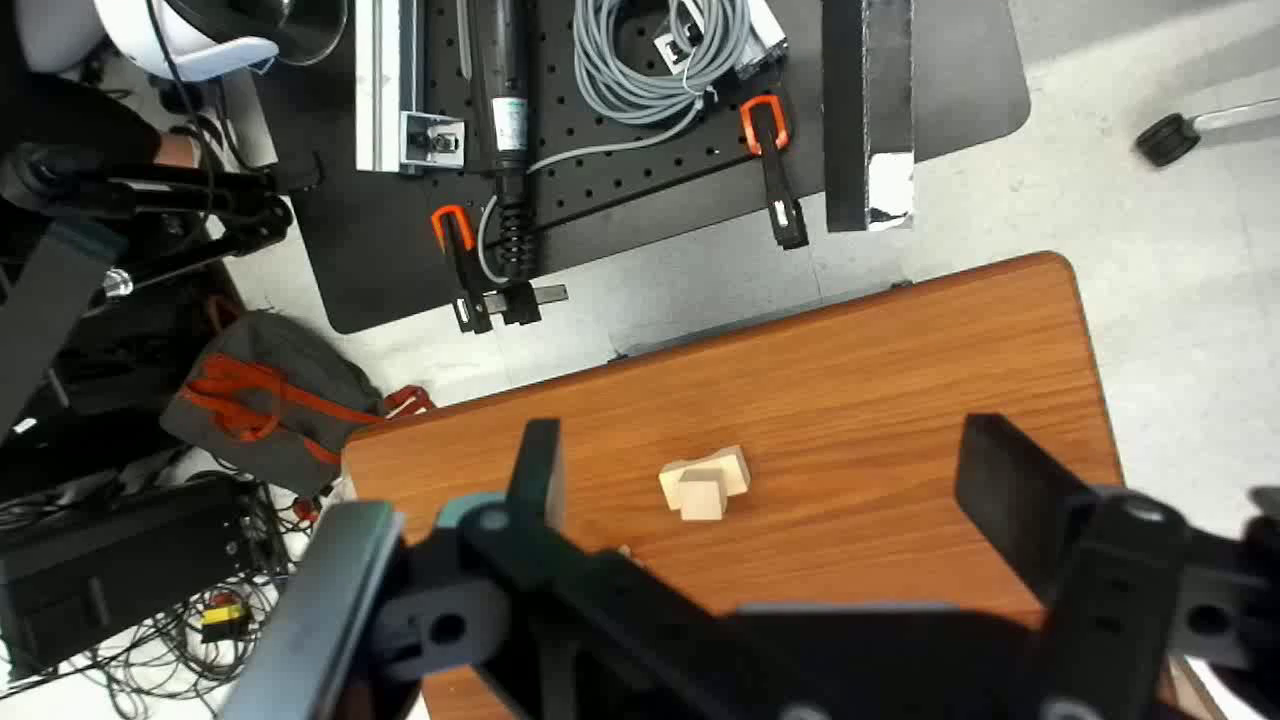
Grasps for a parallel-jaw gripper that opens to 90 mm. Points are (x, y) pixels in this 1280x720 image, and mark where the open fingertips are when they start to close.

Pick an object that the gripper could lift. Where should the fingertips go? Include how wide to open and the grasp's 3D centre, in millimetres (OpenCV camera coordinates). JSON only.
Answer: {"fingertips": [[682, 452], [734, 510]], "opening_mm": 58, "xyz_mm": [51, 89, 550]}

